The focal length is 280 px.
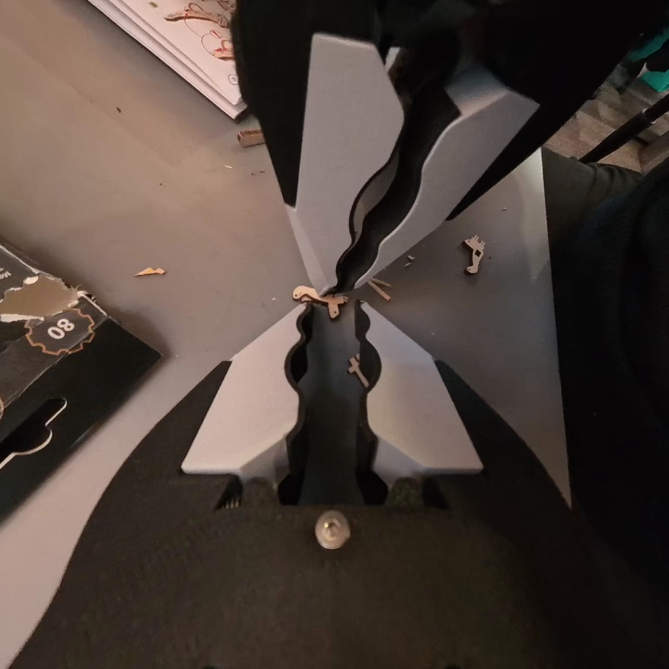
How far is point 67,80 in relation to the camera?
0.147 meters

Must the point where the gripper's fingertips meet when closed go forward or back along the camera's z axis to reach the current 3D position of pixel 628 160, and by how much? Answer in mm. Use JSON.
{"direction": "forward", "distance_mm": 1572}

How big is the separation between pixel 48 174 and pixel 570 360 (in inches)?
12.56

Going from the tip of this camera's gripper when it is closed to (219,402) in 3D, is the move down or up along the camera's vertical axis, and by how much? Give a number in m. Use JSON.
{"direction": "down", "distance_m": 0.035}

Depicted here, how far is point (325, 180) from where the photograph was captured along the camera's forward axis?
0.265ft

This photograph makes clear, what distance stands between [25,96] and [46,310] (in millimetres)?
128

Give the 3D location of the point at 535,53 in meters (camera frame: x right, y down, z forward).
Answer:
(0.045, -0.063, 0.063)

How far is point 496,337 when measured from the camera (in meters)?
0.189

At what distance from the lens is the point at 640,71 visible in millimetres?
1966

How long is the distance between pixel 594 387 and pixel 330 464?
171 millimetres

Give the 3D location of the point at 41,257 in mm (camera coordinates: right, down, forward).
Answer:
(-129, -34, 124)

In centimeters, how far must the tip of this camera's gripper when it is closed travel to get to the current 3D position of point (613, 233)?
19.6

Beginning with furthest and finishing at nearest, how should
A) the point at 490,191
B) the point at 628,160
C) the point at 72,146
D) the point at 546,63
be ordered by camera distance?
the point at 628,160, the point at 490,191, the point at 72,146, the point at 546,63

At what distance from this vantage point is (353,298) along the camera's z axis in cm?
16.5

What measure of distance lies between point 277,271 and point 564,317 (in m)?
0.208

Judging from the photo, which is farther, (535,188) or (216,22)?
(535,188)

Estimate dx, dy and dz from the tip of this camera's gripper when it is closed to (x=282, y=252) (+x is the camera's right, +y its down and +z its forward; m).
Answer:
(-0.030, -0.031, 0.007)

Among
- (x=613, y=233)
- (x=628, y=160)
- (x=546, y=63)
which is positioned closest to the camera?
(x=546, y=63)

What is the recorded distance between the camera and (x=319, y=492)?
5.27 inches

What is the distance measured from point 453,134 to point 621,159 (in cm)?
256.1

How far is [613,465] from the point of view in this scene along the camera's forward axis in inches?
6.46

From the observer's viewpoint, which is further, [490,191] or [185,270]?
[490,191]

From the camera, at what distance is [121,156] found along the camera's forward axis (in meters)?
0.146

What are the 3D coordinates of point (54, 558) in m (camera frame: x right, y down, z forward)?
(-0.102, 0.082, 0.102)

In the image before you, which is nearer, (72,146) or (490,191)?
(72,146)

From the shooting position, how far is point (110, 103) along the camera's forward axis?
5.94 inches

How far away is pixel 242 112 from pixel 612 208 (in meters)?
0.269
